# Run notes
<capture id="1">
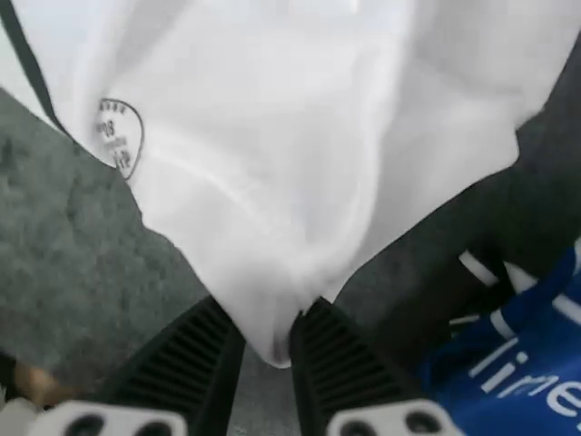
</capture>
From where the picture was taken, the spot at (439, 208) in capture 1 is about 16.1 cm away.
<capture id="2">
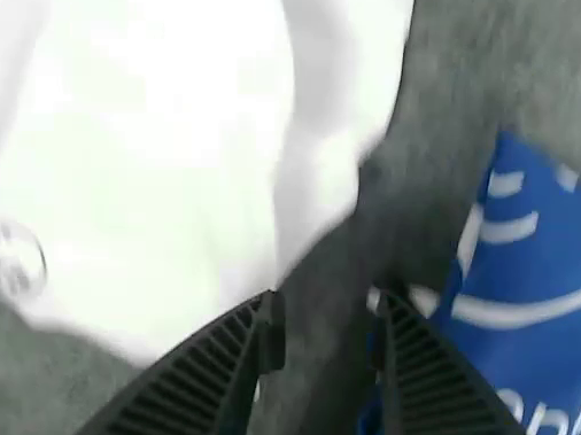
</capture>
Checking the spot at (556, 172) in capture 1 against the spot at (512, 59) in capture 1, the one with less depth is the spot at (512, 59) in capture 1.
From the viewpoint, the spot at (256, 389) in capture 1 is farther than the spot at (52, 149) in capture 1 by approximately 5.0 cm.
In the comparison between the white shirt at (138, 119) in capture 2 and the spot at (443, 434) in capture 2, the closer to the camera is the spot at (443, 434) in capture 2.
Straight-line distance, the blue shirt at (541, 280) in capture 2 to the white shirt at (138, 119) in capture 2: 13.2 cm.
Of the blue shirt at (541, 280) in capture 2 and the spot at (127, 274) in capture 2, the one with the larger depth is the spot at (127, 274) in capture 2.
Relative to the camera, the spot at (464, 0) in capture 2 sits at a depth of 18.6 cm.
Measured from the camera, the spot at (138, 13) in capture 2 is 16.3 cm away.
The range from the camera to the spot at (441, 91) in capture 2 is 19.0 cm.
